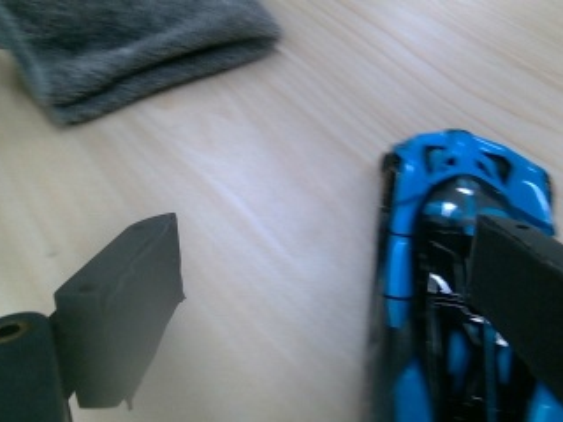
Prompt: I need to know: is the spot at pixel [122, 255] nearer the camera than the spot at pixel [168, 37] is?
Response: yes

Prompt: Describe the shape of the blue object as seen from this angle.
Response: Long, with a rounded end

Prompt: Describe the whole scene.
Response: A blue and black toy car sits on a pale wood-grain surface, partly hidden by one of the gripper's dark fingers. A folded grey cloth lies in the upper left corner, and another dark gripper finger reaches in at the lower left.

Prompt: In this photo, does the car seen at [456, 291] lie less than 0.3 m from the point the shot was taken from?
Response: yes

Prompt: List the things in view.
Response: A folded grey cloth, a blue and black toy car and two dark gripper fingers are in view over a light wooden surface.

